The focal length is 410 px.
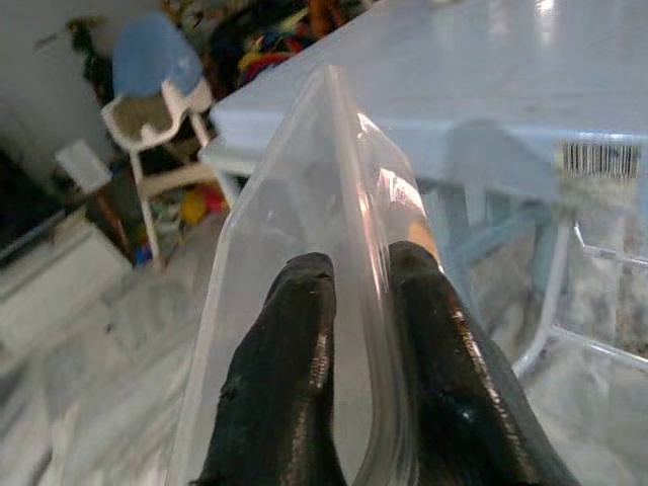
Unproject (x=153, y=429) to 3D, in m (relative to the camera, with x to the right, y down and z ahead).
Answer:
(-0.453, 0.504, 1.079)

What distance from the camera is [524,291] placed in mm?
847

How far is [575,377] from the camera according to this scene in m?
0.848

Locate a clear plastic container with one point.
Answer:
(305, 203)

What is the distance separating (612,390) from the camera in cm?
81.4

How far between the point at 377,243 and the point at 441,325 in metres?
0.031

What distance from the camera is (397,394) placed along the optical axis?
0.071m

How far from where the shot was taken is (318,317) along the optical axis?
6.9cm

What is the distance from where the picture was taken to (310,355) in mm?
63

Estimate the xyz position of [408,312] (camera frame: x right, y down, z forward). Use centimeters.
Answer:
(1.5, 1.3, 7.1)

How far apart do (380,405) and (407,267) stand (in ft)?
0.086

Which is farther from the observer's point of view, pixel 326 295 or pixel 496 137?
pixel 496 137

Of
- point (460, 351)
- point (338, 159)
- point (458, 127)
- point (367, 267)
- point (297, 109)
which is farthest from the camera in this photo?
point (458, 127)

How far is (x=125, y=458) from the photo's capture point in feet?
3.429

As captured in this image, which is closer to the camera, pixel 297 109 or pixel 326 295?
pixel 326 295

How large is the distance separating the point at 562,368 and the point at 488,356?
967 millimetres

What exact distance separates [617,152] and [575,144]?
0.65 inches

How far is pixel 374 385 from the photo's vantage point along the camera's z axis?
7.5 centimetres
